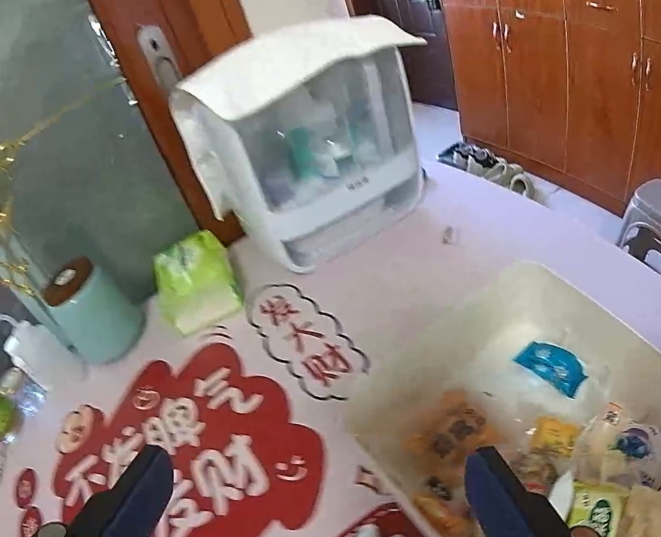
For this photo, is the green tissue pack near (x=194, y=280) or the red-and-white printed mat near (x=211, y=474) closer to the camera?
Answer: the red-and-white printed mat
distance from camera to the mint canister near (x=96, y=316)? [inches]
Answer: roughly 18.8 in
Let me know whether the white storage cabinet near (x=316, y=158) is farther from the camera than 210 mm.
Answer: yes
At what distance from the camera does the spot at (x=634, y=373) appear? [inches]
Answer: roughly 11.1 in
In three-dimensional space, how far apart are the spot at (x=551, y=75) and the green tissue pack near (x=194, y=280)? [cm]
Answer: roughly 178.5 cm
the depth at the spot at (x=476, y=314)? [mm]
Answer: roughly 357 mm
